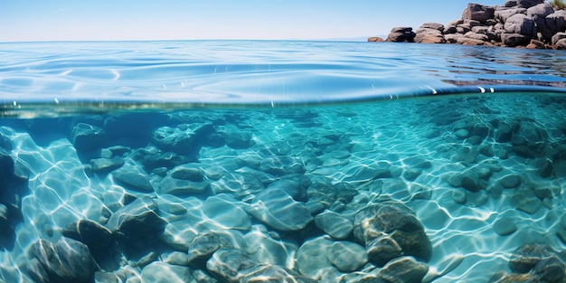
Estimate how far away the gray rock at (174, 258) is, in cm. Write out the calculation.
Edge pixels: (163, 260), (188, 262)
Real span: about 34.0 cm
Span in pixels = sqrt((188 - 163)^2 + (262 - 260)^2) = 25 px
Focal length: about 310 px
Depth = focal length * real span / span in pixels = 310 * 34.0 / 25 = 421.6 cm
